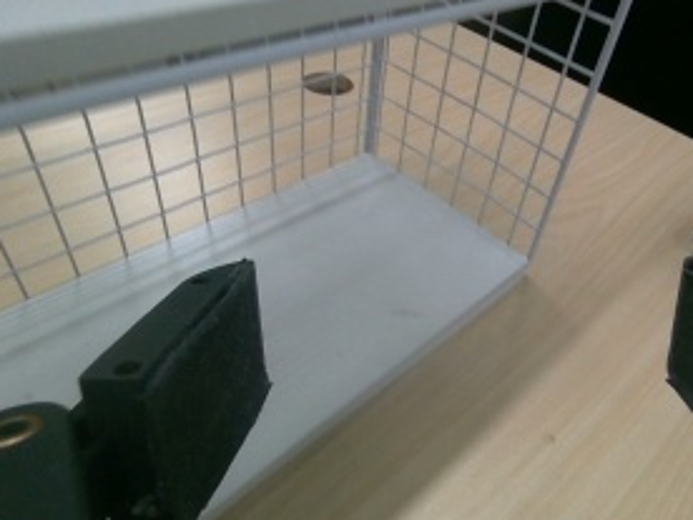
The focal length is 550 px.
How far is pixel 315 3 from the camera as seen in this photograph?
12.9 centimetres

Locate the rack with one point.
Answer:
(485, 116)

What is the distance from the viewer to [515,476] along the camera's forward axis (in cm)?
24.9

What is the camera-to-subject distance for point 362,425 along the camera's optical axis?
265 millimetres

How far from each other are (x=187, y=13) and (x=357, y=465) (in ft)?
0.665

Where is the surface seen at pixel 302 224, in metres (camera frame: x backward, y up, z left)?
(-0.351, 0.022, 0.027)

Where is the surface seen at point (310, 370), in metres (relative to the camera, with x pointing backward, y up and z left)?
(-0.273, -0.054, 0.017)

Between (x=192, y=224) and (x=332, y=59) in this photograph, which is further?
(x=332, y=59)

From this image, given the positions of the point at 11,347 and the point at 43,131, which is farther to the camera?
the point at 43,131

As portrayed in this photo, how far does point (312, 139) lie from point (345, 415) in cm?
24.5

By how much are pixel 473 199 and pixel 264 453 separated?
234 mm

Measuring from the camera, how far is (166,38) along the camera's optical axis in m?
0.115

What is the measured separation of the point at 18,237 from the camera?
1.124 ft

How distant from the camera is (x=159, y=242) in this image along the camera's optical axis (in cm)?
33.3

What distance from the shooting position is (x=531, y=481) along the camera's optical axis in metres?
0.247

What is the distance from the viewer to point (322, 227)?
0.350 meters

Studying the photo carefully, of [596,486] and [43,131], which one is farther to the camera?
[43,131]

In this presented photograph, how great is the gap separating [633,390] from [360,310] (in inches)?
6.22
